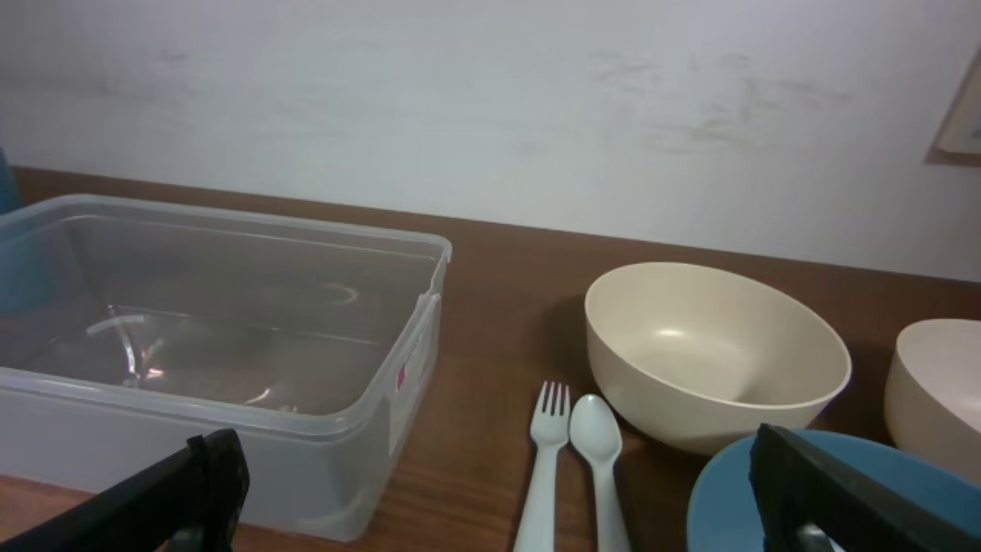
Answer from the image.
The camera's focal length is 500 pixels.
Operator: Is the claw currently positioned right of the blue bowl @ column 724, row 515?
Robot: No.
Operator: If the container @ column 200, row 321 had to go to where the fork @ column 549, row 420 is, what would the move be in the camera's left/right, up/down and forward/back directions? (Unit: centimetres) Round it. Positive means right and up and forward.
Robot: (28, -6, -9)
Operator: Would you say the container @ column 200, row 321 is farther from the viewer than the blue bowl @ column 724, row 515, or closer to the viewer?
Robot: farther
Operator: From what you can see on screen, is the container @ column 200, row 321 up or down from the blue bowl @ column 724, row 515?
Robot: up
